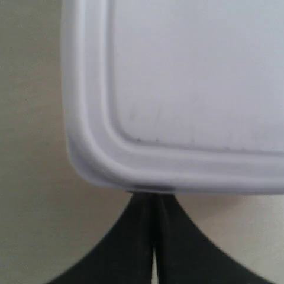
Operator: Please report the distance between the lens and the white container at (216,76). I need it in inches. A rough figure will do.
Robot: 7 inches.
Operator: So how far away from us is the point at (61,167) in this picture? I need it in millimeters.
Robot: 156 millimeters.
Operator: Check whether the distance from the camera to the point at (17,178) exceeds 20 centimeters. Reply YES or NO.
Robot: NO.
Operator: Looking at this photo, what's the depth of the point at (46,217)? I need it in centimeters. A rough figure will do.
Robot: 15 centimeters.
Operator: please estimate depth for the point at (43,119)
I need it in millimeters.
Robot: 154 millimeters.
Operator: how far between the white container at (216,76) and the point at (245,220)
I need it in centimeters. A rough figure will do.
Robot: 9 centimeters.
